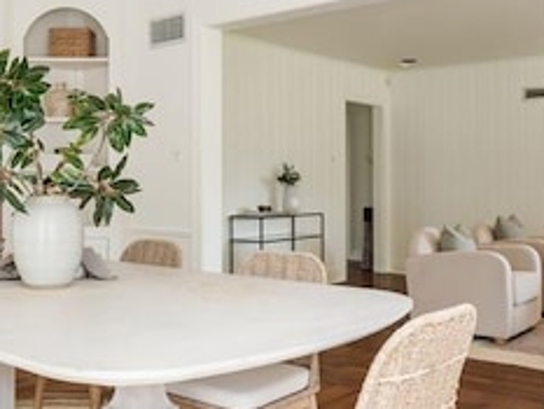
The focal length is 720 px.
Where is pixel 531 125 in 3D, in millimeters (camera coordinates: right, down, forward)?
(2791, -879, 8139)

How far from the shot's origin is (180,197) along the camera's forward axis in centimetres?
444

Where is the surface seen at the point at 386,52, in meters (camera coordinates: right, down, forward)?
(1.19, -1.62, 7.74)

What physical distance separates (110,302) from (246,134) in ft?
17.1

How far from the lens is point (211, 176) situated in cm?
440

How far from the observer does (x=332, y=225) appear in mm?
8128

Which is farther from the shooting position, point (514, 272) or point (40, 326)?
point (514, 272)

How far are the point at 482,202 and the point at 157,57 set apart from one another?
5172 mm

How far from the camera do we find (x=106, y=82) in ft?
15.3

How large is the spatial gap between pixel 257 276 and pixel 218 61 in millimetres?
2180

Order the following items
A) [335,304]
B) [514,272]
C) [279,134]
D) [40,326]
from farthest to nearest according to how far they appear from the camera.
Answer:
1. [279,134]
2. [514,272]
3. [335,304]
4. [40,326]

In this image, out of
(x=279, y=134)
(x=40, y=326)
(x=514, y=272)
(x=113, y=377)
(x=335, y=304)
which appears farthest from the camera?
(x=279, y=134)

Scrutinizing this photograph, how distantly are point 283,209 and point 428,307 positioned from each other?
2454 millimetres

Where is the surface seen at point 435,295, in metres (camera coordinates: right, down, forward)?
(1.09, 0.61, 5.05)

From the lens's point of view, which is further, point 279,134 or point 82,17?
point 279,134

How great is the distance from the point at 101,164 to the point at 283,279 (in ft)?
2.47

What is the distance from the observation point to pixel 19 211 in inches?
81.4

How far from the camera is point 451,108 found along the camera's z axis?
8678 millimetres

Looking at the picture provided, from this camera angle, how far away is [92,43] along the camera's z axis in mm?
4562

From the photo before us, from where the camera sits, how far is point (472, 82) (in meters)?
8.52

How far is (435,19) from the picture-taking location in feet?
20.5

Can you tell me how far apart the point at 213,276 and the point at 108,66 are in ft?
8.34

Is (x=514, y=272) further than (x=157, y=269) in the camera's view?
Yes
